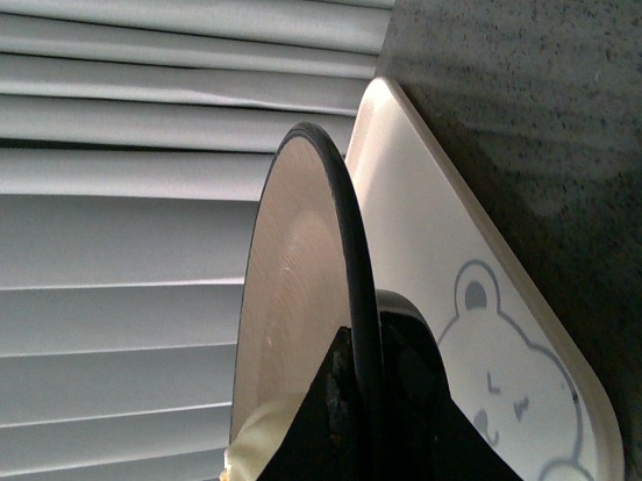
Question: Please determine whether the surface at x=277, y=205 is closer to the camera than the surface at x=64, y=48.
Answer: Yes.

Question: Please determine whether the surface at x=170, y=72 is closer to the camera than the surface at x=318, y=242.
Answer: No.

Question: Please determine whether the surface at x=29, y=33 is closer to the camera than the surface at x=529, y=444.
Answer: No.

